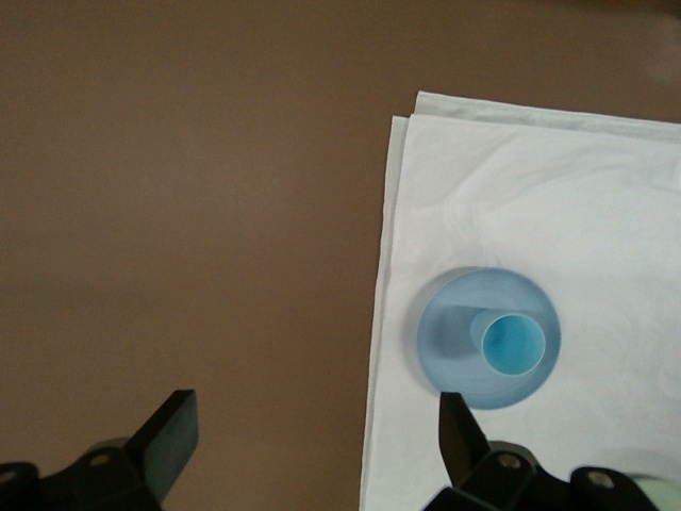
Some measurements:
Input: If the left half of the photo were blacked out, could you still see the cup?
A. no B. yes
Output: B. yes
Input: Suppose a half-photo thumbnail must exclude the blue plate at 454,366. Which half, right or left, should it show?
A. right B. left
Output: B. left
